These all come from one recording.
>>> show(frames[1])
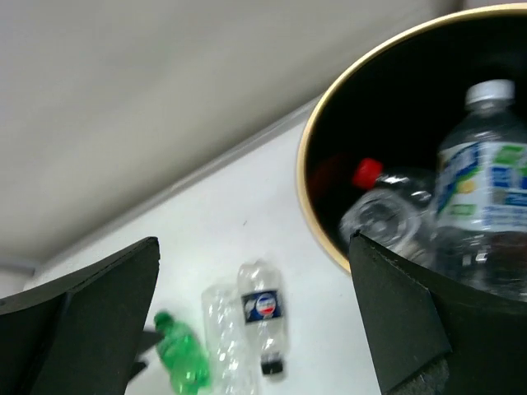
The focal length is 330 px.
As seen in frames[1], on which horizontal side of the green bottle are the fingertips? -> Right.
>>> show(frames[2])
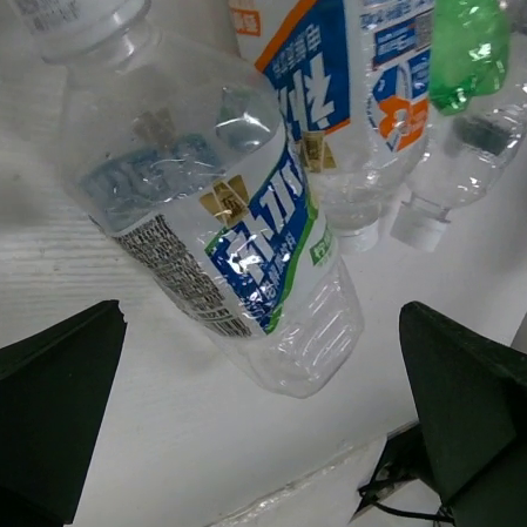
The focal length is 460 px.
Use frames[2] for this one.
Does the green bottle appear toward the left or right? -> Right.
